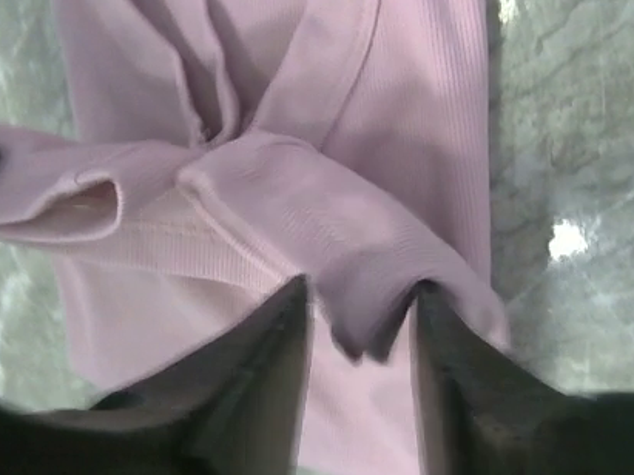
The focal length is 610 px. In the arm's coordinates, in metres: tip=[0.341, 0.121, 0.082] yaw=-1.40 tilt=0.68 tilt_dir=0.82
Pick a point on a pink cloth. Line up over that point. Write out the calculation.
Pink cloth: pixel (270, 10)
Where the gripper would land: (359, 291)
Error right in the picture ~ -0.069 m
Error up in the picture ~ 0.064 m
Picture right, in the arm's axes = (cos(yaw), sin(yaw)) = (cos(-1.40), sin(-1.40)) = (0.170, -0.985)
Picture up, in the arm's axes = (-sin(yaw), cos(yaw)) = (0.985, 0.170)
Move = error right * picture right + error up * picture up = -0.069 * (0.170, -0.985) + 0.064 * (0.985, 0.170) = (0.051, 0.079) m
Target = tip + move = (0.341, 0.121) + (0.051, 0.079) = (0.392, 0.200) m
Distance to move = sqrt(0.051**2 + 0.079**2) = 0.094 m
Already lined up (within 0.02 m)? 0.094 >= 0.02, so no
